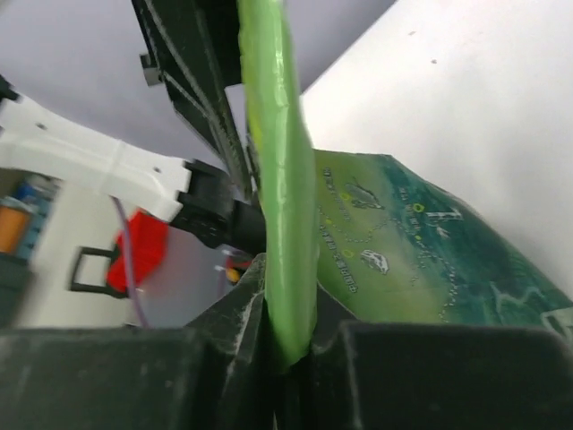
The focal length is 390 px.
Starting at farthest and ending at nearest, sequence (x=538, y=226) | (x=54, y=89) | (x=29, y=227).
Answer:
(x=29, y=227)
(x=54, y=89)
(x=538, y=226)

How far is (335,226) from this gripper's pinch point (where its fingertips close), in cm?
5.5

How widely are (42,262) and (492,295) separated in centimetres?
265.6

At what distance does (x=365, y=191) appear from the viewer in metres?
0.219

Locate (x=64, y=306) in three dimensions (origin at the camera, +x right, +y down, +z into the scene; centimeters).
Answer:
(-123.4, 50.9, 213.0)

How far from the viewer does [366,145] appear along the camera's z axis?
468mm

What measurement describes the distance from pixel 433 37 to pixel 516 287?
1.153 feet

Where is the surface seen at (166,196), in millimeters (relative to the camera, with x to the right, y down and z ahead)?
(-139, -21, 444)

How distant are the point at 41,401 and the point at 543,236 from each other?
1.034ft

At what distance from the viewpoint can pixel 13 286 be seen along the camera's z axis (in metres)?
2.126

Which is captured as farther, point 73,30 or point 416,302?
point 73,30

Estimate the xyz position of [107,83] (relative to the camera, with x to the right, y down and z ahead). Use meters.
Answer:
(-0.312, -0.229, 0.669)

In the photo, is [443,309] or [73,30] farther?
[73,30]

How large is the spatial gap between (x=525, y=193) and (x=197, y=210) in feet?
1.091

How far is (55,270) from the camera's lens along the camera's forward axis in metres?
2.300

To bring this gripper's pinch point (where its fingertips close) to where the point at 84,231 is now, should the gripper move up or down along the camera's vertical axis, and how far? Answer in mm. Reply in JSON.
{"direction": "down", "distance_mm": 92}

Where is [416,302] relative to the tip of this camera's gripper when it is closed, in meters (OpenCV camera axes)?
(0.062, 0.023, 0.028)

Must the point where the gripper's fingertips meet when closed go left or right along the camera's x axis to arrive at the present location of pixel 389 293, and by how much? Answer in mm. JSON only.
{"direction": "right", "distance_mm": 49}

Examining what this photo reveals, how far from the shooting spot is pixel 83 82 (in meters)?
0.662

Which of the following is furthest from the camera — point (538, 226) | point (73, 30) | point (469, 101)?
point (73, 30)

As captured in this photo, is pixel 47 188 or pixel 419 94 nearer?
pixel 419 94

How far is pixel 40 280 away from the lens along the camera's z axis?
2230 mm

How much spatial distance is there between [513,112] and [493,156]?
42 millimetres

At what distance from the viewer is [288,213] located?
87 millimetres

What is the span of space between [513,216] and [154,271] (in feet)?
2.621

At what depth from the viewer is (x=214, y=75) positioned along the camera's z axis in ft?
0.541

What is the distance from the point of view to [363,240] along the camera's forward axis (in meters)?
0.195
